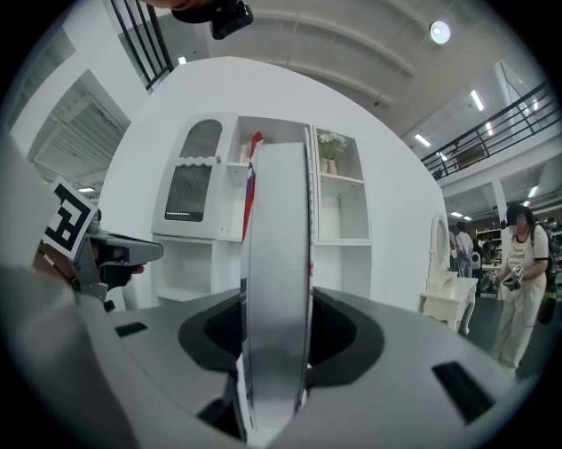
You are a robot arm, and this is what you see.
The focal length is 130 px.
the surface at (356,154) depth estimate (m) = 0.65
camera depth of the surface at (178,193) (m) = 0.47
spatial distance the surface at (356,154) to the surface at (391,152) (m) = 0.84
depth to the surface at (285,266) (m) = 0.08
Distance (the surface at (285,266), the surface at (222,142)) (m) = 0.64
the surface at (391,152) observed depth (m) = 1.02
